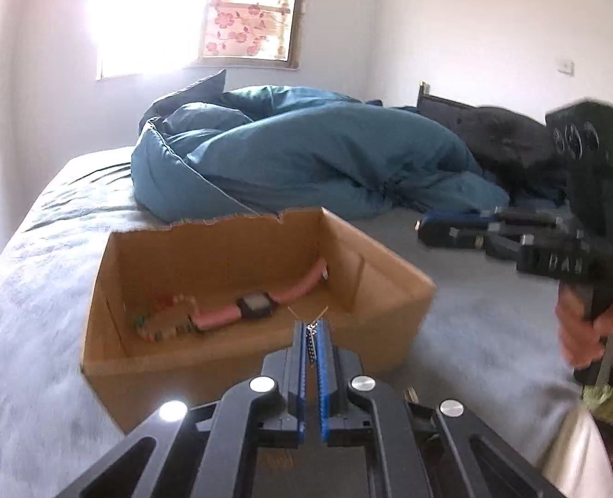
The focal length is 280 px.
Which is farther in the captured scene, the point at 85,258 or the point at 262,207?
the point at 262,207

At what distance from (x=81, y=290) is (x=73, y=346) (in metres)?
0.12

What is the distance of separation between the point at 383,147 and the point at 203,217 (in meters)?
0.45

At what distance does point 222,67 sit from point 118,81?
71.4 centimetres

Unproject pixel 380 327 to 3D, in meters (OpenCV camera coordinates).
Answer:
(0.063, 0.066, 0.230)

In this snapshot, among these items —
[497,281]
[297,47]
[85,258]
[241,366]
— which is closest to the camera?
[241,366]

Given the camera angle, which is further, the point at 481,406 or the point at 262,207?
the point at 262,207

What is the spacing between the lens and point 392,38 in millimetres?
1650

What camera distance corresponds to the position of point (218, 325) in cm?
32.5

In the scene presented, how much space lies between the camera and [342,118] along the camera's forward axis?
59.3 centimetres

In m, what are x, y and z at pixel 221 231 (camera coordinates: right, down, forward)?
(-0.110, -0.023, 0.359)

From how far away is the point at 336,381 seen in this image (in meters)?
0.08

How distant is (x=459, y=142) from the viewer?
807 millimetres

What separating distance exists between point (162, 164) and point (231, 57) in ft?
5.06

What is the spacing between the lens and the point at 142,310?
326mm

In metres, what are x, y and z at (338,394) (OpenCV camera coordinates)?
(0.010, 0.045, 0.080)

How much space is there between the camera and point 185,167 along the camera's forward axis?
1.775ft

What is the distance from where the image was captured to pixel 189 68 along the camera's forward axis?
1.48 m

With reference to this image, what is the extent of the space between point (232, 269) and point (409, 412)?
348mm

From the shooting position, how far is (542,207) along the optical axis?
0.79 metres

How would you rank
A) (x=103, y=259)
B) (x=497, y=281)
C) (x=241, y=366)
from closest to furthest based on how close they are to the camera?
(x=241, y=366), (x=103, y=259), (x=497, y=281)

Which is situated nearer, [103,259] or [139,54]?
[103,259]

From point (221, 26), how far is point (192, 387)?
2.13m
